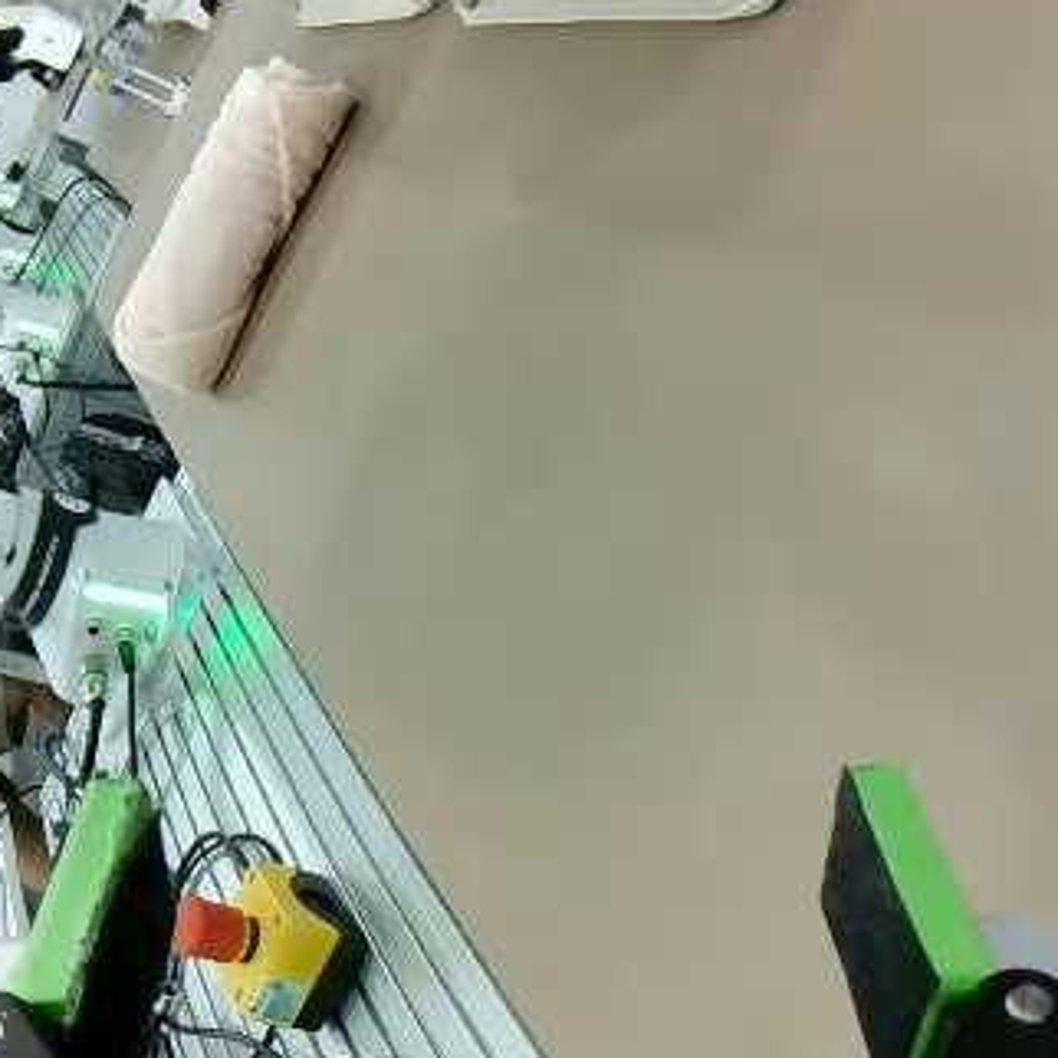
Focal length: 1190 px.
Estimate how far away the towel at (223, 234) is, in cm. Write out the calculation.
Physical size ≈ 21.6 cm
Opposite edges: (151, 383), (302, 73)
Size in the image = √((302 - 151)² + (383 - 73)²) = 345 px
Depth = focal length · physical size / size in the image = 1190 · 21.6 / 345 = 74.5 cm
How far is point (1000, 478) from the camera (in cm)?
27.0
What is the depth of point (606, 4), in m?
0.467
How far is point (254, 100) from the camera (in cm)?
68.7
